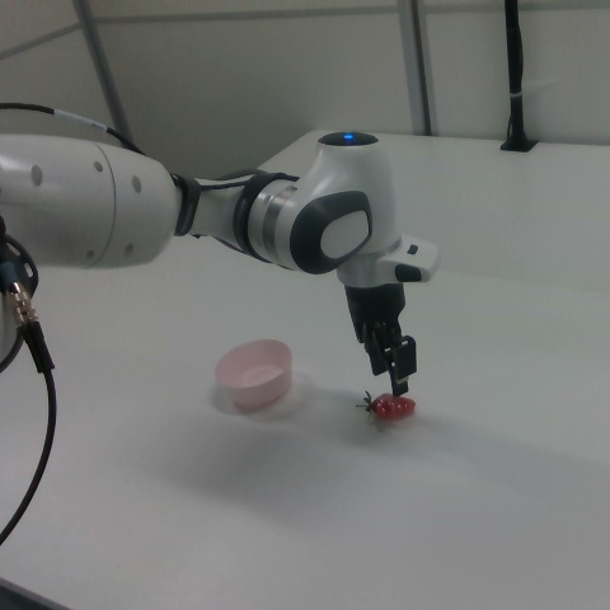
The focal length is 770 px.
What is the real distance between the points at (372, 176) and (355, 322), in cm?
25.8
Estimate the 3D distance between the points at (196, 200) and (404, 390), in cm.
37.4
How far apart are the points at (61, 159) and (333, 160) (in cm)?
31.0
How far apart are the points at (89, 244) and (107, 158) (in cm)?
7.5
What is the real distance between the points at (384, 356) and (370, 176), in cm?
24.9
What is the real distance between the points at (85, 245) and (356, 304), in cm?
39.2
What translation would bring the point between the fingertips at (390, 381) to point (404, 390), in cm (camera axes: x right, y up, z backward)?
1.9, -0.8, 3.7
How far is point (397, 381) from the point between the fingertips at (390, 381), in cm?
4.7
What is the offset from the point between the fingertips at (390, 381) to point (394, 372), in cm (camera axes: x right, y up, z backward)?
0.6, 1.8, 6.0
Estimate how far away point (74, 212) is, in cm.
61.0
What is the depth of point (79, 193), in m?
0.61
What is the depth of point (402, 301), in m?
0.98
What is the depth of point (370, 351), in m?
1.07
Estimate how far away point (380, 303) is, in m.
0.96
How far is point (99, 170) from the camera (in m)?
0.63
